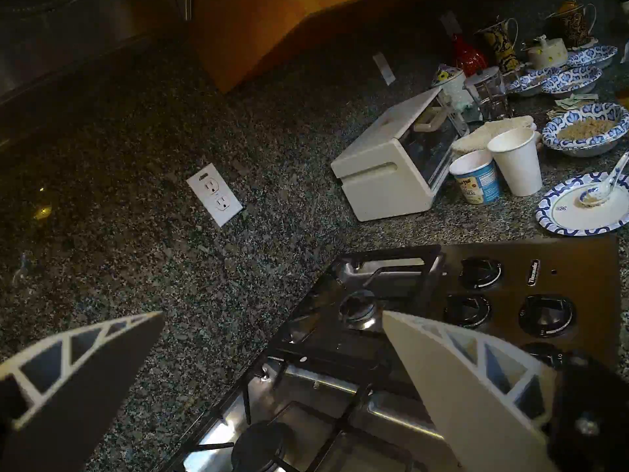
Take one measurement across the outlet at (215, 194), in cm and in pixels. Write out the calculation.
Physical size ≈ 11.0 cm
Opposite edges: (198, 171), (231, 217)
Size in pixels = sqrt((231 - 198)^2 + (217 - 171)^2) = 57 px
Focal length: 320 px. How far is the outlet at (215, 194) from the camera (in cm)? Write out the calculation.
Depth = focal length * physical size / size in pixels = 320 * 11.0 / 57 = 61.8 cm
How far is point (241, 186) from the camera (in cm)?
67.3
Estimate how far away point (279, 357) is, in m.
0.548
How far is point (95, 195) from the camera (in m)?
0.509
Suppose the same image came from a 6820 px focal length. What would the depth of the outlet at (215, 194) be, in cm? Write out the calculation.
Depth = focal length * physical size / size in pixels = 6820 * 11.0 / 57 = 1316.1 cm
